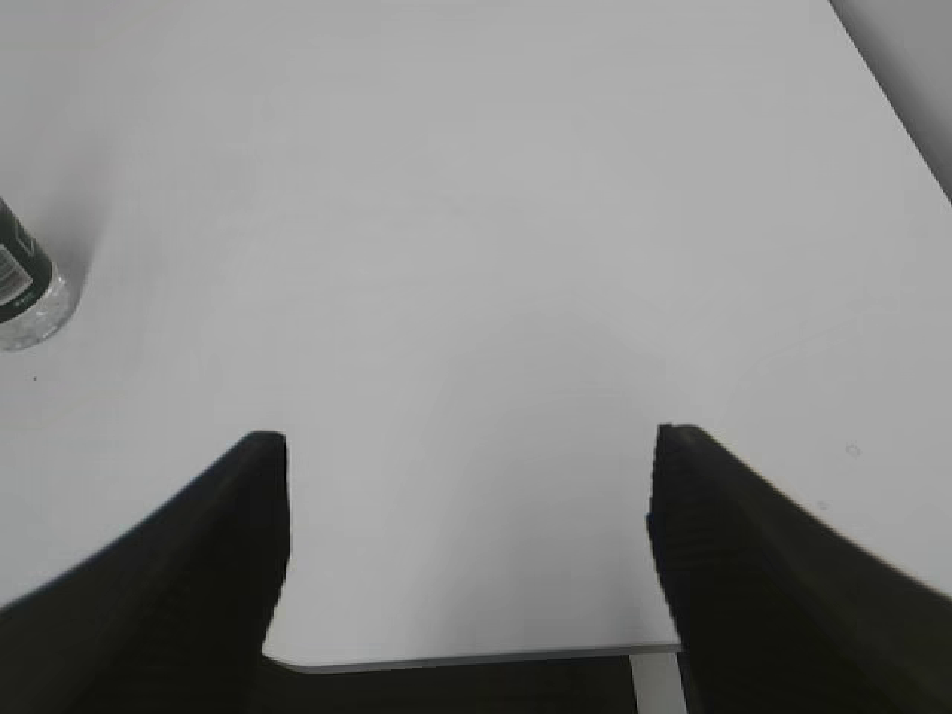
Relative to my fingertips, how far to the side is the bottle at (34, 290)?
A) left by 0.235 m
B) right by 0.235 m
A
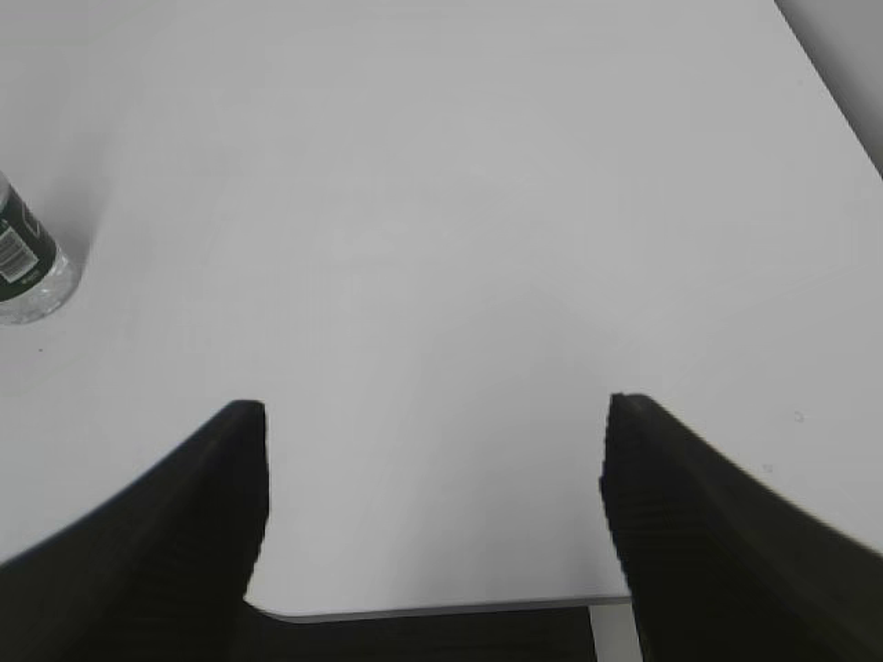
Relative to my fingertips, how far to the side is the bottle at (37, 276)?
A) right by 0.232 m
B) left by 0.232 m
B
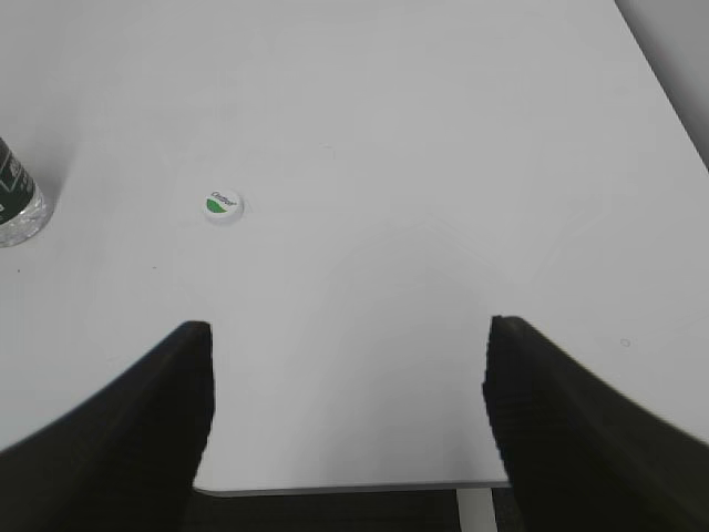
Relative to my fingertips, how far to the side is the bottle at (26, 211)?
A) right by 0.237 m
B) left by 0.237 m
B
